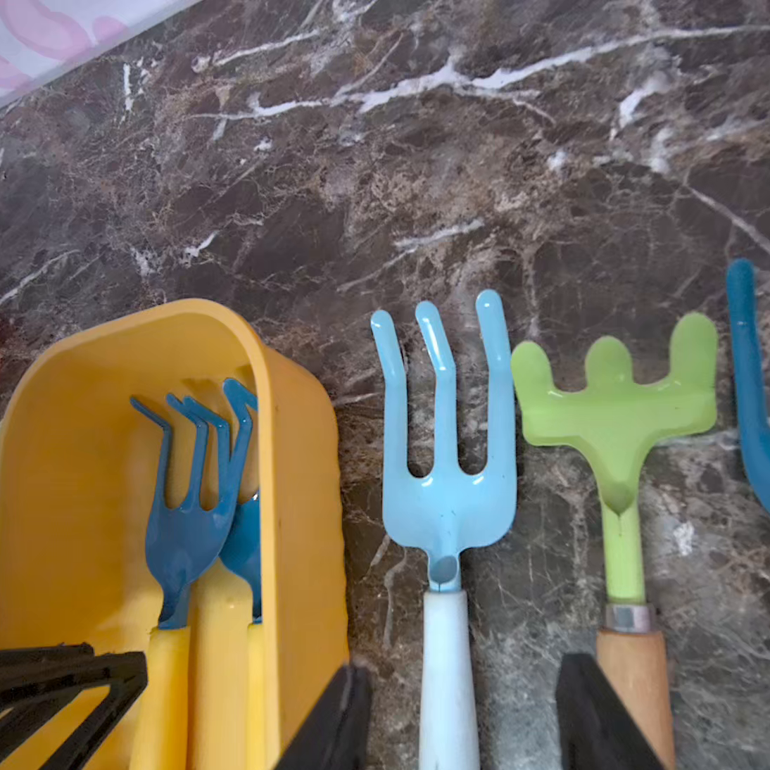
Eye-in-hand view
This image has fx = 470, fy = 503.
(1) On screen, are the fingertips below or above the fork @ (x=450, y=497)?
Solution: below
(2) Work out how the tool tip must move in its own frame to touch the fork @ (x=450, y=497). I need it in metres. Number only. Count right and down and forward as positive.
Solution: -0.001, 0.030, 0.107
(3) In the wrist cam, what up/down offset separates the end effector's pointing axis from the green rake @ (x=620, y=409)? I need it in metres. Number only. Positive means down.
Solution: -0.010
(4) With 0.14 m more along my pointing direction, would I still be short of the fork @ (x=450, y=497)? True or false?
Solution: false
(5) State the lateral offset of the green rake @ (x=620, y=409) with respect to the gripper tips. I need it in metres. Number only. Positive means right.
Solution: 0.065
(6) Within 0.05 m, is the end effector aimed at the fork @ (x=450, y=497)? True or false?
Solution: true
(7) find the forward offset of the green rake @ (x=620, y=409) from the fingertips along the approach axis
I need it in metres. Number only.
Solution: 0.106
